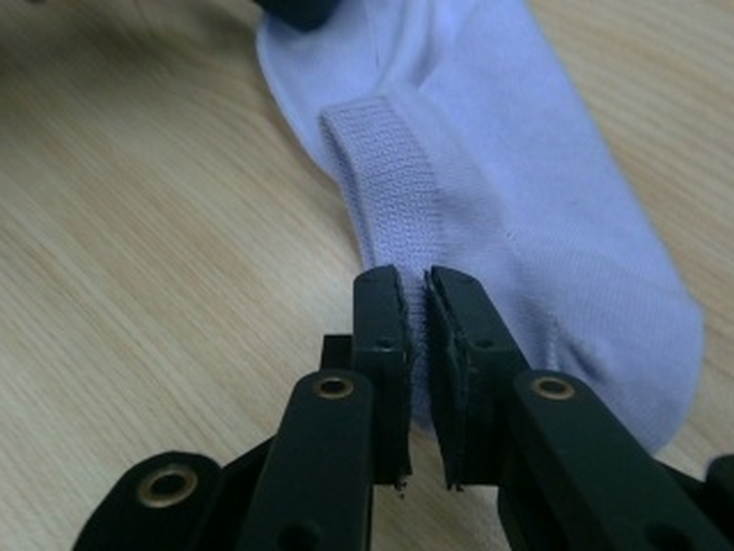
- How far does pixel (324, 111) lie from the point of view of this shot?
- 92 mm
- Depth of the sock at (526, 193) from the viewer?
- 100 mm
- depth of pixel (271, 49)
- 139 mm
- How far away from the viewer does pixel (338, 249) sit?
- 124 mm
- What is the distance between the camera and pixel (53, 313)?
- 120 mm
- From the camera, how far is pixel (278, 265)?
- 123 mm
